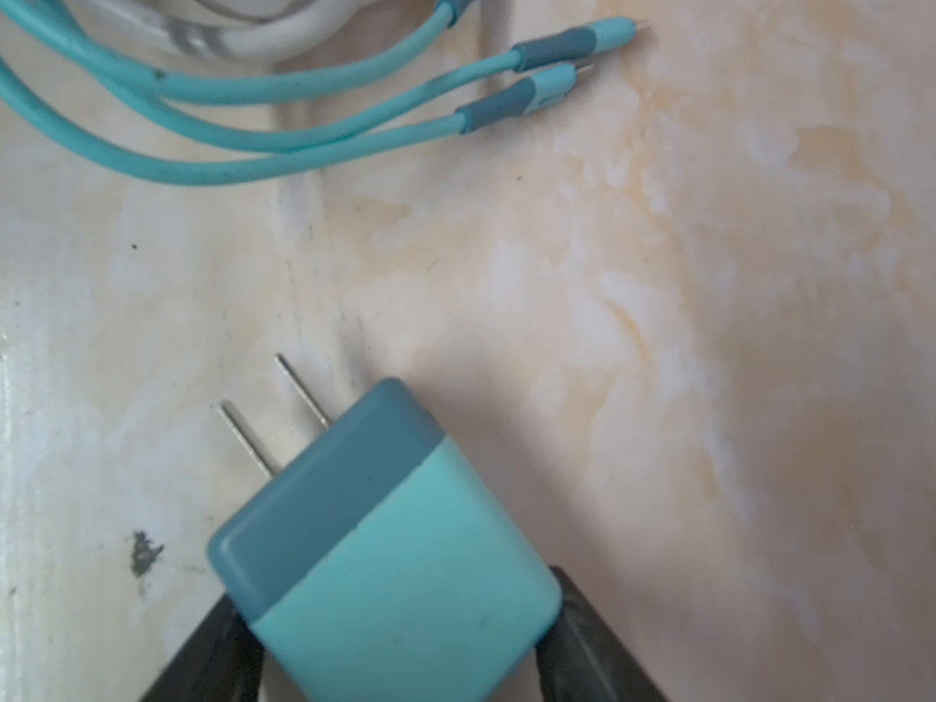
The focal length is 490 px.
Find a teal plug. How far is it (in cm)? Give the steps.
Location: (385, 580)
Endpoints: (305, 694), (514, 524)
Apparent size = √((514 − 305)² + (694 − 524)²) = 269 px
Physical size ≈ 3.9 cm
Distance from the camera = focal length × physical size ÷ apparent size = 490 × 3.9 ÷ 269 = 7.1 cm
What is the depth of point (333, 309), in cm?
11.0
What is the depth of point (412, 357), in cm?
10.9
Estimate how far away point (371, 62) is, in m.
0.085
